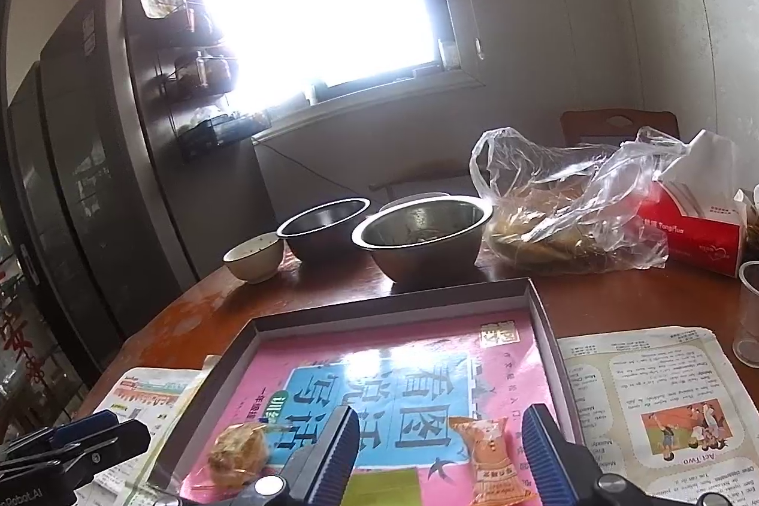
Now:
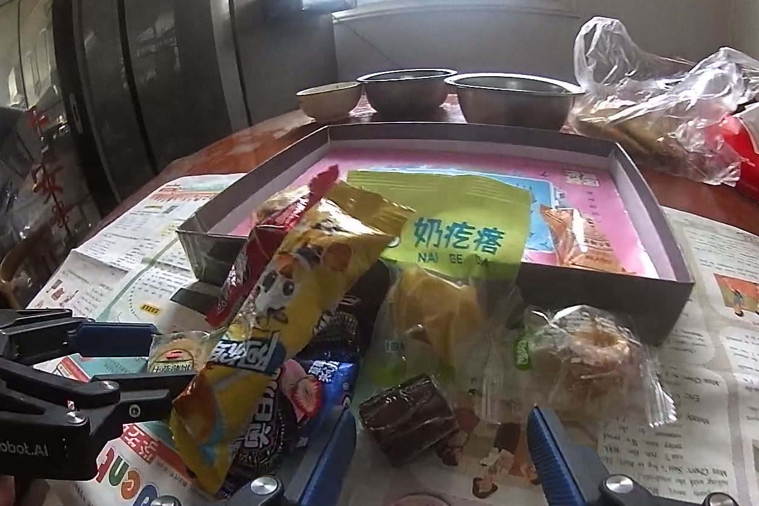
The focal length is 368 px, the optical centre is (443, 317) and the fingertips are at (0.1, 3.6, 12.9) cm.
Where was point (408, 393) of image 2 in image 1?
out of view
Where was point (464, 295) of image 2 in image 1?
out of view
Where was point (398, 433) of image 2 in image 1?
out of view
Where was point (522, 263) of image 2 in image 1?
out of view
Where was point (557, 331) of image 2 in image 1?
out of view
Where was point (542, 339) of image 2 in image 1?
out of view
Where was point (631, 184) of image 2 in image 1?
[545, 335]
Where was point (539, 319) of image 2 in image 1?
out of view
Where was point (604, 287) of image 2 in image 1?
out of view
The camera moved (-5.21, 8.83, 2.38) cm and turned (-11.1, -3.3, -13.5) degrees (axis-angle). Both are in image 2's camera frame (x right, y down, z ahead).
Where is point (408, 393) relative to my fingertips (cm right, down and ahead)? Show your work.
Match in image 1: out of view, so can't triangulate
Depth by eye ~ 12.4 cm
Right of the camera = (x - centre x) * depth / focal length = (408 - 443) * 12.4 / 368 = -1.2 cm
Down from the camera = (y - centre y) * depth / focal length = (393 - 317) * 12.4 / 368 = 2.6 cm
Offset = (right, down, depth) - fingertips = (-1.2, 2.6, 12.4) - (0.1, 3.6, 12.9) = (-1.3, -1.0, -0.5) cm
Would the fingertips close on that exact spot? maybe
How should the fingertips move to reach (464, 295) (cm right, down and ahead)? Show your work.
Match in image 1: out of view, so can't triangulate
Depth by eye ~ 13.7 cm
Right of the camera = (x - centre x) * depth / focal length = (464 - 443) * 13.7 / 368 = 0.8 cm
Down from the camera = (y - centre y) * depth / focal length = (295 - 317) * 13.7 / 368 = -0.8 cm
Offset = (right, down, depth) - fingertips = (0.8, -0.8, 13.7) - (0.1, 3.6, 12.9) = (0.7, -4.4, 0.8) cm
Would the fingertips close on that exact spot? no
